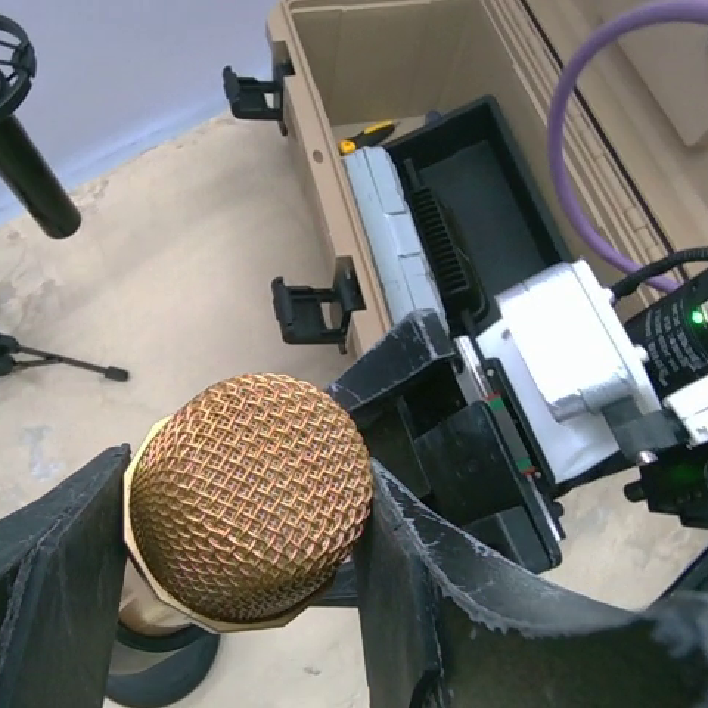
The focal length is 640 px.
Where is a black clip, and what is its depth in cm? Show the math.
Position in the image: (298, 298)
Edges: (279, 323), (363, 299)
Size in pixels = √((363 - 279)² + (323 - 299)²) = 87 px
Physical size ≈ 6.7 cm
Distance from the camera = focal length × physical size / size in pixels = 640 × 6.7 / 87 = 49.3 cm
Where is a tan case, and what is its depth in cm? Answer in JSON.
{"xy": [693, 139], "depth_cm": 47.4}
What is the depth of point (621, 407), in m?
0.173
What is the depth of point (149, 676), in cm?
48.1
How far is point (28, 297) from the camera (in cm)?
66.2
